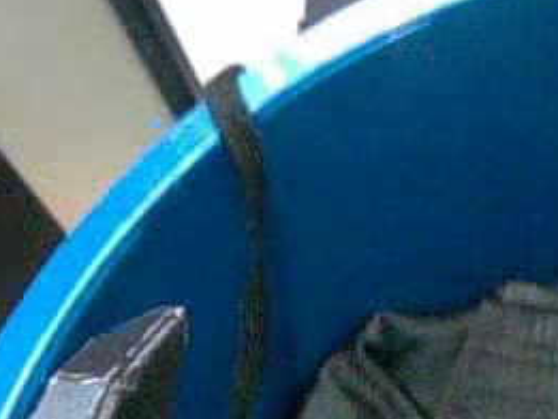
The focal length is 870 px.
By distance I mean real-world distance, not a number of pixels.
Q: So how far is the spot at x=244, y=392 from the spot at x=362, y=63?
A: Roughly 10.2 cm
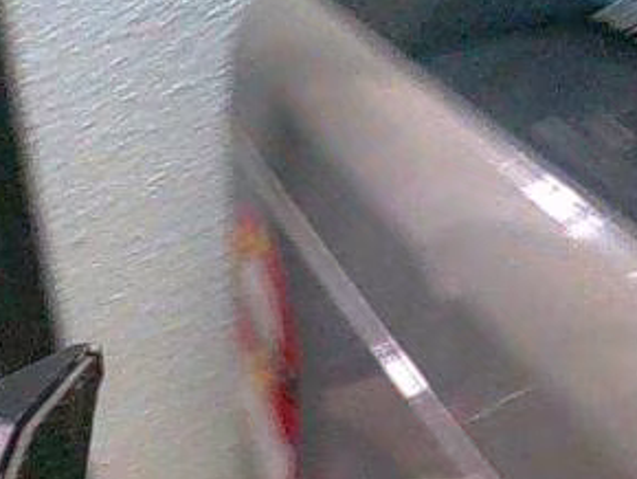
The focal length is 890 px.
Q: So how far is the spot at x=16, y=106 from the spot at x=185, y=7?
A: Roughly 8.7 cm
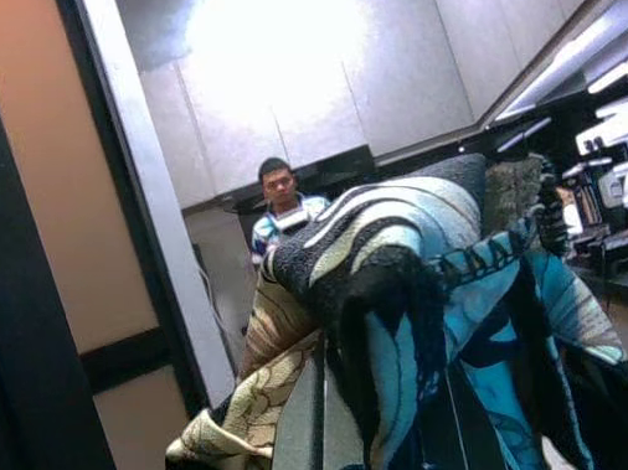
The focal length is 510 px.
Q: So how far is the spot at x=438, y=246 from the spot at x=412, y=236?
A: Roughly 0.6 cm
